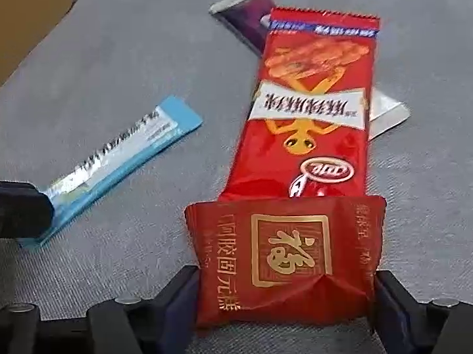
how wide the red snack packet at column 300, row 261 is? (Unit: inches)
Around 1.5 inches.
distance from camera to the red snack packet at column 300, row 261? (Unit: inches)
Around 5.7 inches.
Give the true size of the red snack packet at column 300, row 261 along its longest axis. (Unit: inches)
Around 2.2 inches.
